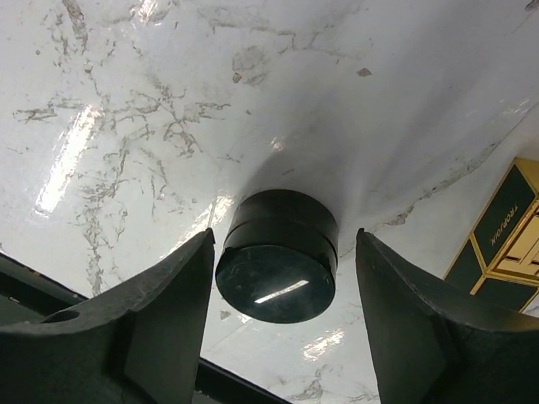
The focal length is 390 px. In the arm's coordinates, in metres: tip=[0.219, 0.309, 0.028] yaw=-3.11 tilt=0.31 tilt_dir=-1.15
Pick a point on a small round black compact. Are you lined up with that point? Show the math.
Small round black compact: at (276, 277)
Where the gripper would land: (284, 241)
Offset right in the picture ≈ -0.001 m
Offset up in the picture ≈ -0.005 m
Picture right, in the arm's axes = (cos(yaw), sin(yaw)) = (cos(-3.11), sin(-3.11)) = (-1.000, -0.032)
Picture up, in the arm's axes = (-sin(yaw), cos(yaw)) = (0.032, -1.000)
Move = offset right × picture right + offset up × picture up = -0.001 × (-1.000, -0.032) + (-0.005) × (0.032, -1.000) = (0.001, 0.005) m
New position = tip + move = (0.219, 0.309) + (0.001, 0.005) = (0.220, 0.314) m
Length of the move = √(0.001² + 0.005²) = 0.005 m
Lined up (within 0.02 m)? 0.005 < 0.02, so yes
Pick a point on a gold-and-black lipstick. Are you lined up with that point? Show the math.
Gold-and-black lipstick: at (525, 236)
Where the gripper would land: (284, 241)
Offset right in the picture ≈ 0.082 m
Offset up in the picture ≈ 0.013 m
Picture right, in the arm's axes = (cos(yaw), sin(yaw)) = (cos(-3.11), sin(-3.11)) = (-1.000, -0.032)
Picture up, in the arm's axes = (-sin(yaw), cos(yaw)) = (0.032, -1.000)
Move = offset right × picture right + offset up × picture up = 0.082 × (-1.000, -0.032) + 0.013 × (0.032, -1.000) = (-0.082, -0.016) m
New position = tip + move = (0.219, 0.309) + (-0.082, -0.016) = (0.137, 0.293) m
Length of the move = √((-0.082)² + (-0.016)²) = 0.084 m
Lined up (within 0.02 m)? 0.084 ≥ 0.02, so no
